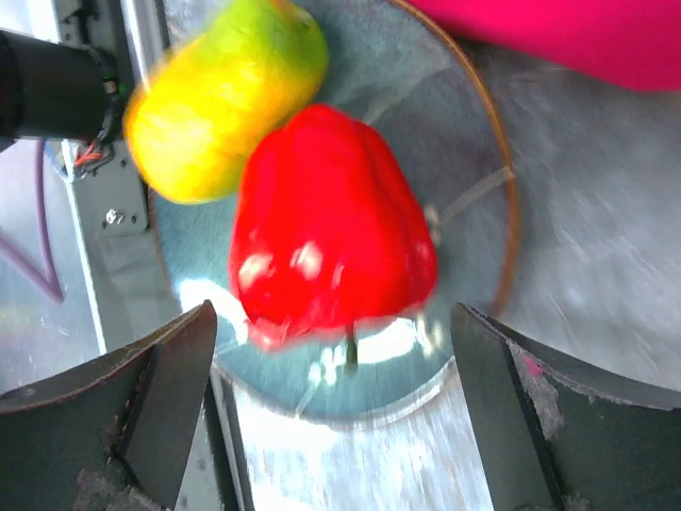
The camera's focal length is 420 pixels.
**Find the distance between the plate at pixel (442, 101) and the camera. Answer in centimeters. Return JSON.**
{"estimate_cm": 16.2}

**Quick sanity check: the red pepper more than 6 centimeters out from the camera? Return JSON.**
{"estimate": true}

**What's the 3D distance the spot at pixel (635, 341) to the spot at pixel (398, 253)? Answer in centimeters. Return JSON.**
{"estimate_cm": 10.3}

